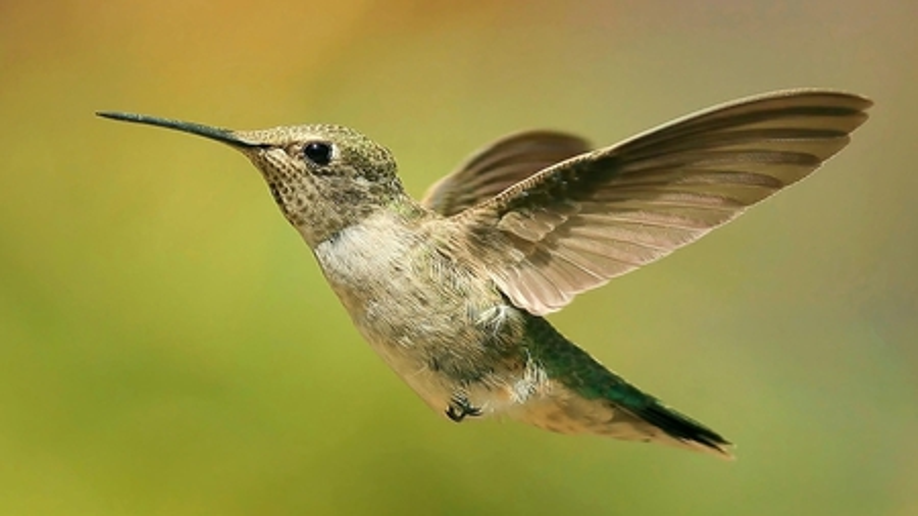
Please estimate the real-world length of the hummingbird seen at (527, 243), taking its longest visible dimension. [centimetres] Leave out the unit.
9.2

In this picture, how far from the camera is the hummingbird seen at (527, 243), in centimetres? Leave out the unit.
17.0

